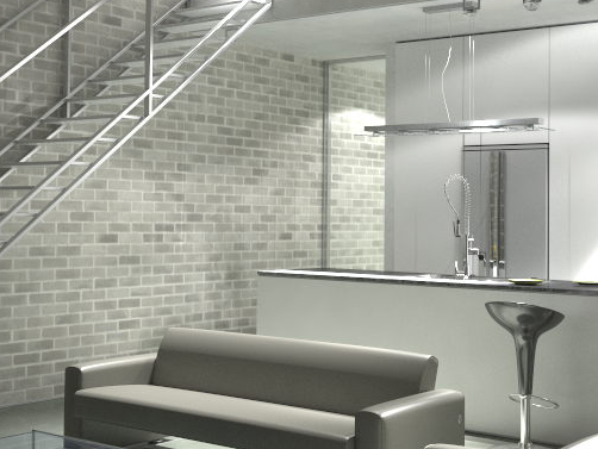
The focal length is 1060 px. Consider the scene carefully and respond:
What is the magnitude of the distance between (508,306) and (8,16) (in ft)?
13.2

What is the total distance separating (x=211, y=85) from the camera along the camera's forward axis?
9369 mm

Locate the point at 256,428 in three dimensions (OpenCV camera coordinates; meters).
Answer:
(-0.21, 0.98, 5.15)

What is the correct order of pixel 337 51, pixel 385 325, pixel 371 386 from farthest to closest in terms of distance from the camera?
pixel 337 51 > pixel 385 325 > pixel 371 386

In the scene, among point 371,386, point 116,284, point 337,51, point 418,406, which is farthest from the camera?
point 337,51

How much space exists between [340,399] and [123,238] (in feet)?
11.1

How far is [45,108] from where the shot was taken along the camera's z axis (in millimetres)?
7772

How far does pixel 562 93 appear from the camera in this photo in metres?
8.75

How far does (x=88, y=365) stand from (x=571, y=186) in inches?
176

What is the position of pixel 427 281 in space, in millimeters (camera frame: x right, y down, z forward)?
(862, 385, 7322)

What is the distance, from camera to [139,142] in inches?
340

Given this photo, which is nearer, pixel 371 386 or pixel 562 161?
pixel 371 386

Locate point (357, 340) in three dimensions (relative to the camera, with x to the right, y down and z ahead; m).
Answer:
(0.41, 0.82, 7.63)

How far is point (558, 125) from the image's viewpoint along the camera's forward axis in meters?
8.78

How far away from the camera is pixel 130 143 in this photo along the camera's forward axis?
336 inches

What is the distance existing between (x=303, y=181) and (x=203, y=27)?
8.10 feet

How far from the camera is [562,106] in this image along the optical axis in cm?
876

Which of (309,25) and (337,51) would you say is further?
(337,51)

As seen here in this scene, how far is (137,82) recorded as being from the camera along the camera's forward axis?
8.04m

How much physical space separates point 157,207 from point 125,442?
2.95 metres

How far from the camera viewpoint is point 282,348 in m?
5.97

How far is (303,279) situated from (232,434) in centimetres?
277

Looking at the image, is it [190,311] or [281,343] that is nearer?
[281,343]
